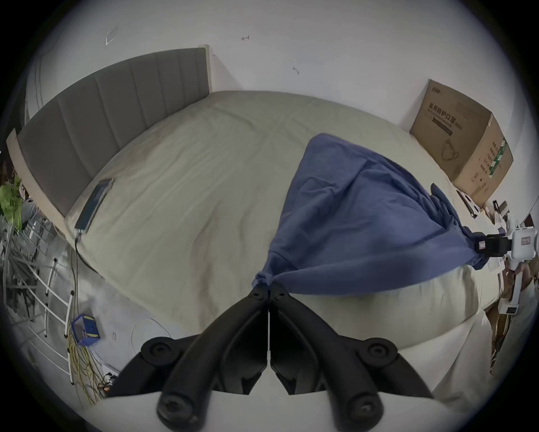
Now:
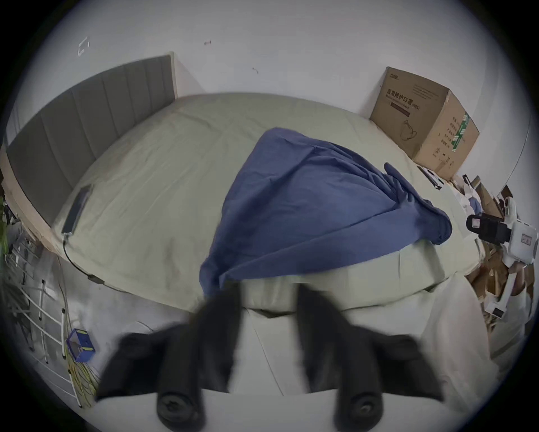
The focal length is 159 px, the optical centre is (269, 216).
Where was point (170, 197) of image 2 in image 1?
[206, 206]
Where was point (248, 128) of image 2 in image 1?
[294, 131]
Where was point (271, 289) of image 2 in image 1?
hidden
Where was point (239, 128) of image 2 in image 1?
[284, 130]
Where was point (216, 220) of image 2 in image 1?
[264, 244]
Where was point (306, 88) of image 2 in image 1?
[347, 93]
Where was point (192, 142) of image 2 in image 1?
[231, 141]
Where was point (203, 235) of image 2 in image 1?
[248, 262]
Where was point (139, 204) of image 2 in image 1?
[166, 210]
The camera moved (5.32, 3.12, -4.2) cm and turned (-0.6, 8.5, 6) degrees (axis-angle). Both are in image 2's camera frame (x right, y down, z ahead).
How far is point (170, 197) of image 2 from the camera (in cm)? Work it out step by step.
In image 1: (206, 206)
Lens distortion: too large to triangulate
Estimated depth ≈ 27.2 cm
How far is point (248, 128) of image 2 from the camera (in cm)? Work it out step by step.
In image 1: (294, 131)
Lens distortion: too large to triangulate
Estimated depth ≈ 47.1 cm
